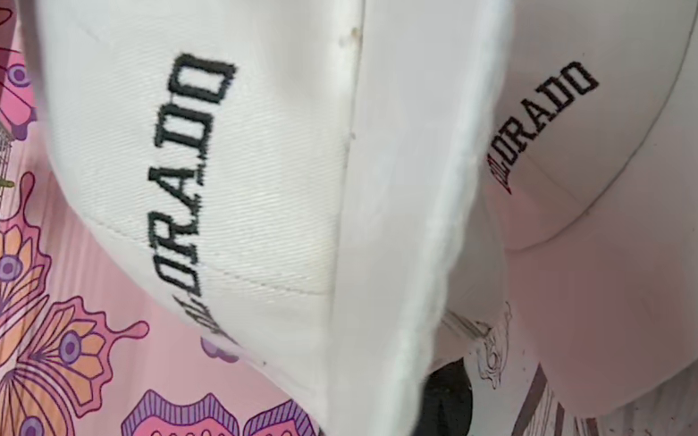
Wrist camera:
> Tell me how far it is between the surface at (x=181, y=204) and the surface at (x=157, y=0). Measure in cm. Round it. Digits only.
4
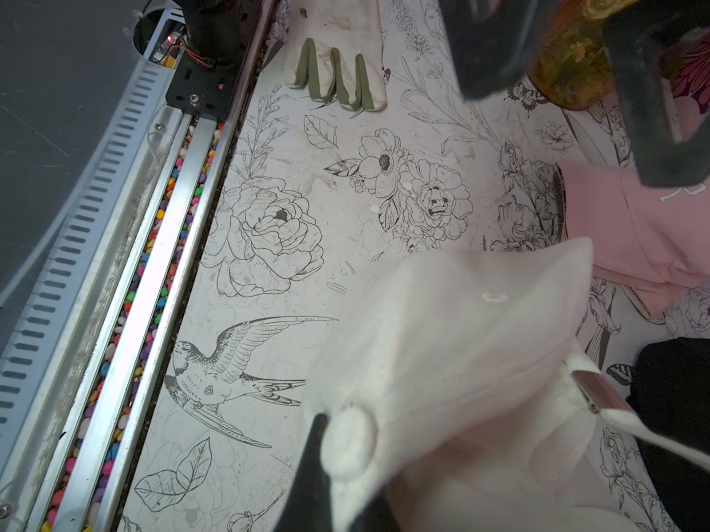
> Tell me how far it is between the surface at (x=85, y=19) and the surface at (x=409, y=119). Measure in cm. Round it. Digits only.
43
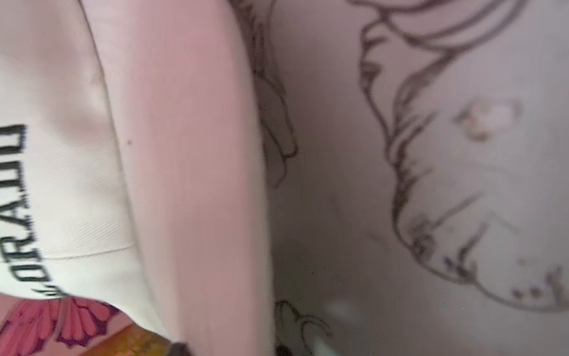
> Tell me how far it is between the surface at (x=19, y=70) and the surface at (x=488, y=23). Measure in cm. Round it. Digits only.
11
